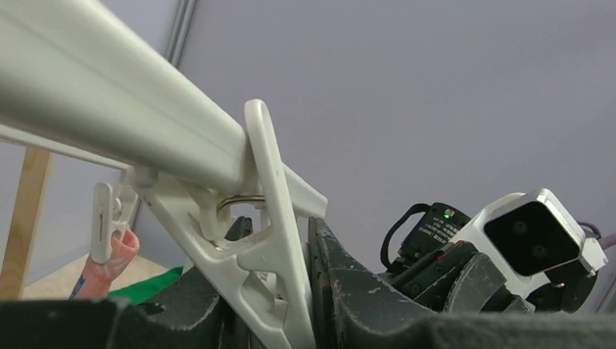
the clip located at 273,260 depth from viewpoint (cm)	8.3
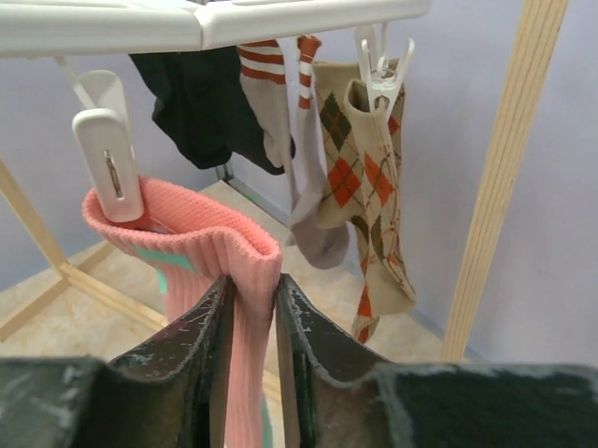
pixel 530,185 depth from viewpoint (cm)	38.2
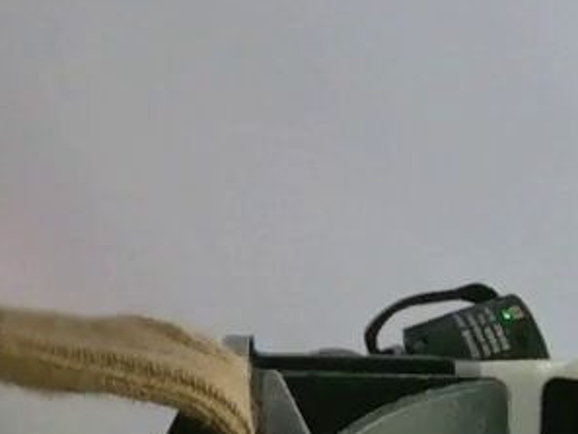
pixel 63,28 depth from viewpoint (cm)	79.9
